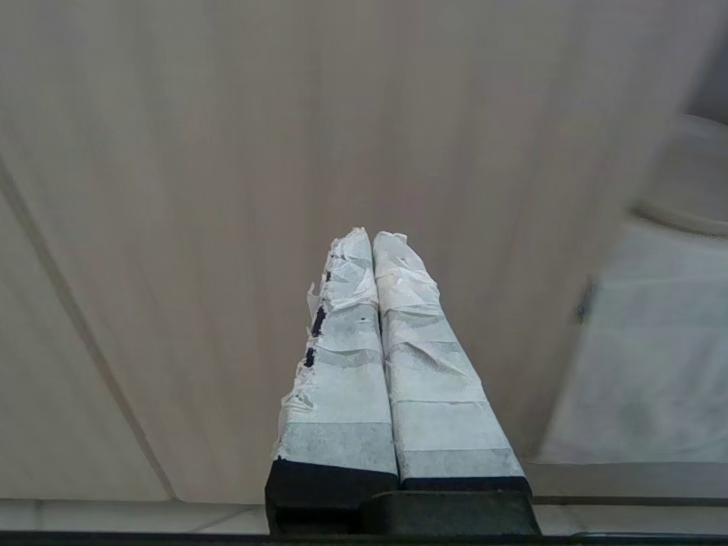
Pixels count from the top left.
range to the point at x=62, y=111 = 26 cm
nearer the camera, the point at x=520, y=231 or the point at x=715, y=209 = the point at x=520, y=231
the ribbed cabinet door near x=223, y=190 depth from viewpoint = 30 cm
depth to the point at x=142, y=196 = 30 cm
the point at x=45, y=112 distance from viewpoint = 25 cm
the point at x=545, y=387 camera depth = 49 cm
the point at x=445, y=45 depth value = 25 cm
